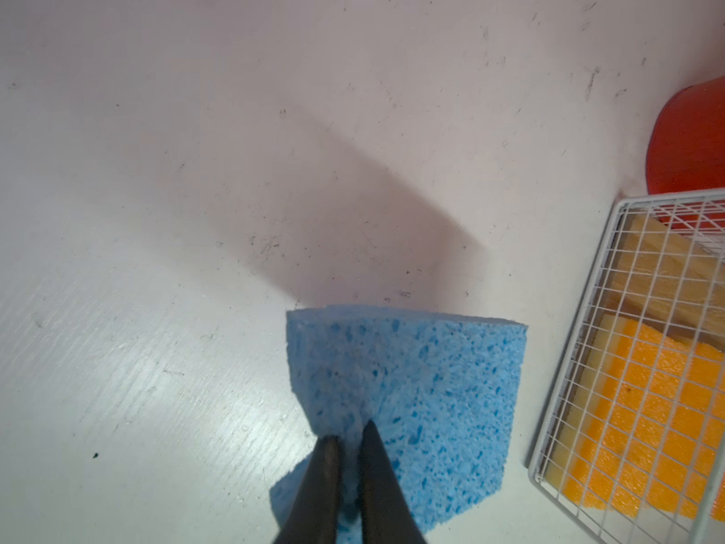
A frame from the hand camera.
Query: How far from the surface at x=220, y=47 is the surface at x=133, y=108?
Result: About 1.9 in
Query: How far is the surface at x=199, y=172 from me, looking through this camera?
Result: About 5.6 in
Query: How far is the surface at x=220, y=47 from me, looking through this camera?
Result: About 5.4 in
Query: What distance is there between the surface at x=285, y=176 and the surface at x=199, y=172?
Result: About 1.6 in
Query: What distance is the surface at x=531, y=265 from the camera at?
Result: About 8.3 in
